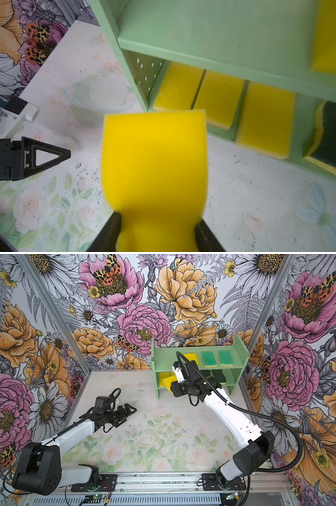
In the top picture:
Question: What depth would a depth sensor at the camera report for the point at x=4, y=28? No need to be exact. Spell it out.
Answer: forty-four centimetres

Question: Determine whether the point at x=234, y=66 is located at a distance greater than 28 centimetres from the camera. Return a boolean.
Answer: false

Question: How far apart are the point at x=49, y=147 and the point at x=167, y=87 in real space, point to point? No need to be exact. Spell it out.
Answer: twenty-five centimetres

Question: distance the point at x=97, y=148 and the point at x=4, y=28
No need to be exact. Spell it out.
Answer: fifty-one centimetres

Question: The point at x=167, y=87 — depth? No need to be exact. Spell it out.
Answer: twenty-seven centimetres

Question: is the camera less than 19 centimetres away from the point at x=97, y=148
Return a boolean.
Answer: false

Question: Check if the point at x=49, y=147 is closer to camera than the point at x=95, y=111. Return a boolean.
Answer: true

